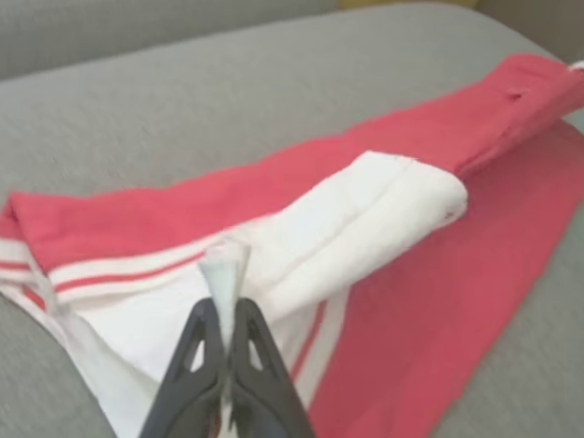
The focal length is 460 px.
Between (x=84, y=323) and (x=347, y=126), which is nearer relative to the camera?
(x=84, y=323)

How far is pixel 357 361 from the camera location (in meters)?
0.20

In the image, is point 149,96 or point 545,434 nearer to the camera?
point 545,434

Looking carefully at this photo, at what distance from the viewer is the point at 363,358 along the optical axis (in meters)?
0.20

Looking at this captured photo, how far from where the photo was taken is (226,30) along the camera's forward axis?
545mm

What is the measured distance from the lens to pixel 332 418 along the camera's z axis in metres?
0.18

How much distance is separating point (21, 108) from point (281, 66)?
0.635 feet

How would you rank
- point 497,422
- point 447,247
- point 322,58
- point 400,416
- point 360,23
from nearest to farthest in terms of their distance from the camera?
point 400,416 < point 497,422 < point 447,247 < point 322,58 < point 360,23

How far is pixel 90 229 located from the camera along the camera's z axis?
18.7 centimetres

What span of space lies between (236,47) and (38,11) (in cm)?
18.6

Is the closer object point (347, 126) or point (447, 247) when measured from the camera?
point (447, 247)

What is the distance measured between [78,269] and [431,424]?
16.4cm

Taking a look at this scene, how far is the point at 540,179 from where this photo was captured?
359 millimetres

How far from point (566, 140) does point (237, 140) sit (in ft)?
0.95

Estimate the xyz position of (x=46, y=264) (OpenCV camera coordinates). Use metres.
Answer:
(-0.098, 0.018, 0.169)

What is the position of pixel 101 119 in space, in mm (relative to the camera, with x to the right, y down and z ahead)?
(-113, -60, 266)

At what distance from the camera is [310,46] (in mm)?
412

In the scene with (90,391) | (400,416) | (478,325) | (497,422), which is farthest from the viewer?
(478,325)

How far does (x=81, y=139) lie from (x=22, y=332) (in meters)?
0.12

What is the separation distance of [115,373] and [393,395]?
11.8cm

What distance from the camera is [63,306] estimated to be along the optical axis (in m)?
0.16

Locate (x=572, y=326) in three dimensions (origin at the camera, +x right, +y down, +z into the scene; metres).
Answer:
(0.159, 0.062, 0.276)

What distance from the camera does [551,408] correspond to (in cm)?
23.2
